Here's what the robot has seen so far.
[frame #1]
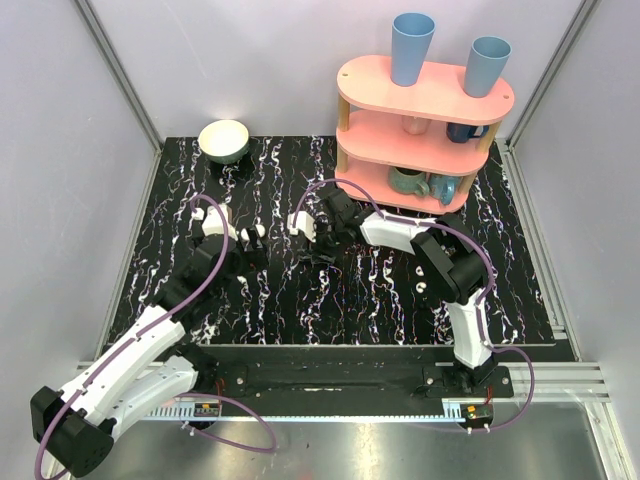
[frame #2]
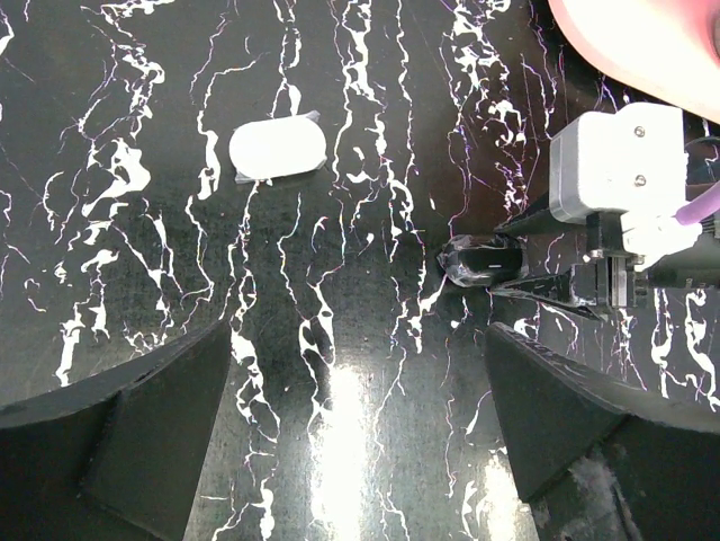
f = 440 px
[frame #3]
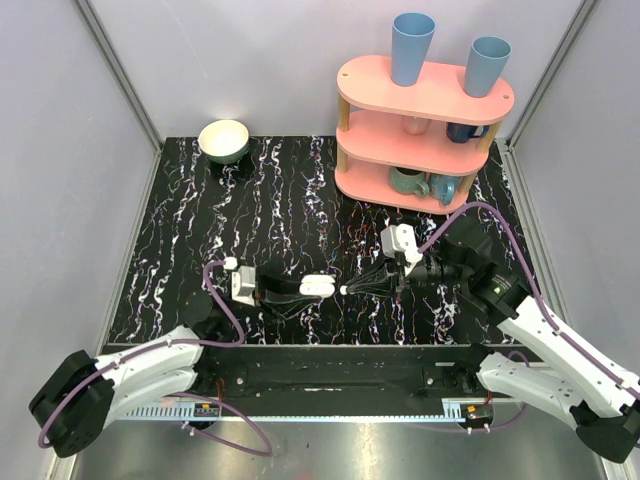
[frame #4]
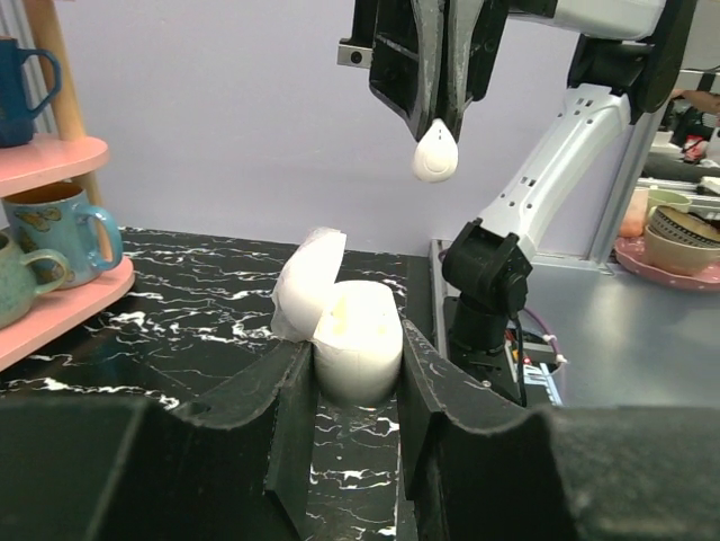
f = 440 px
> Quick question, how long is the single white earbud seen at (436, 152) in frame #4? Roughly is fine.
0.02 m
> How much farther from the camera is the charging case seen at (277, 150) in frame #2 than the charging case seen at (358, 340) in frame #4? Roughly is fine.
0.19 m
